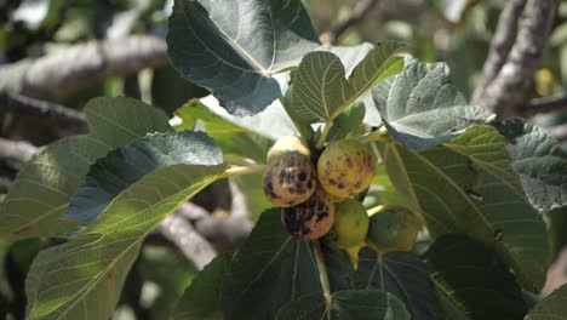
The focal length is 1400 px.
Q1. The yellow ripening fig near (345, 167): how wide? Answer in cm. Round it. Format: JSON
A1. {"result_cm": 4}

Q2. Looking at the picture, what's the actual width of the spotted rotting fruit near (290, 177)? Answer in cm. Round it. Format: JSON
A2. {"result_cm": 4}

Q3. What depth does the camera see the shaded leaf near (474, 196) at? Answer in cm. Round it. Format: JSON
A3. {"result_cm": 109}

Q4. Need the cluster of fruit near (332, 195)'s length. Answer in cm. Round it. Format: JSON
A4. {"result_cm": 12}

